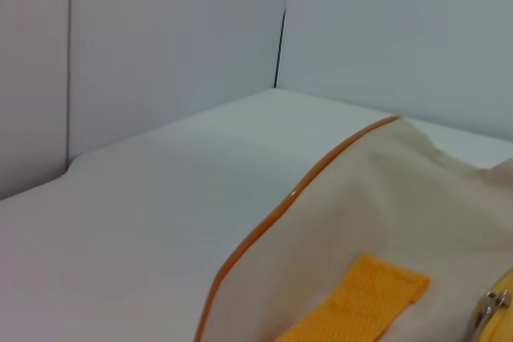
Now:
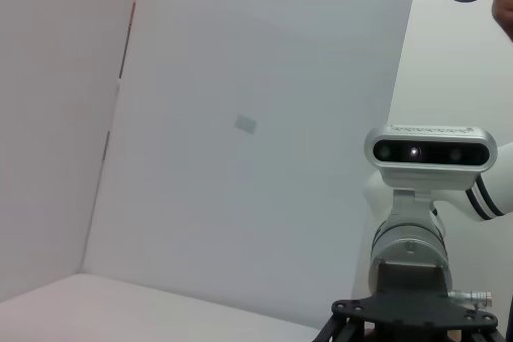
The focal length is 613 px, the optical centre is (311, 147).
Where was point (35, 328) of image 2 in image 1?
[242, 132]
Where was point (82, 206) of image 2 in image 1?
[273, 13]
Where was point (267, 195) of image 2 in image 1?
out of view
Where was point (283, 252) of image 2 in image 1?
[498, 59]
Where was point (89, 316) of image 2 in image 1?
[292, 123]
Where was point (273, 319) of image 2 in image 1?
[484, 133]
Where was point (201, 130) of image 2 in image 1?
out of view
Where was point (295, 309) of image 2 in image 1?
[511, 123]
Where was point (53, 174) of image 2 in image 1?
out of view
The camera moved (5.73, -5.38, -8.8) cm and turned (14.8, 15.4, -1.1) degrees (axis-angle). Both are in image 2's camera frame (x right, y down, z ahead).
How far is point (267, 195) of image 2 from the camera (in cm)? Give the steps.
Same point in image 1: out of view, so can't triangulate
Depth ≈ 87.5 cm
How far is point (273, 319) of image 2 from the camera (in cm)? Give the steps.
Same point in image 1: (484, 133)
Lens distortion: small
Without the rotation = (484, 133) rotated by (-14.8, -15.4, 1.1) degrees = (315, 294)
Shift in x = 315 - 273 = 42 px
Pixels from centre = 315 - 311 = 4 px
Depth = (focal length × move right - pixels from centre × move ahead) / shift = (613 × 5.73 - 4 × (-8.8)) / 42 = (3512.49 - (-35.2)) / 42 = 3547.69 / 42 = 84.5 cm
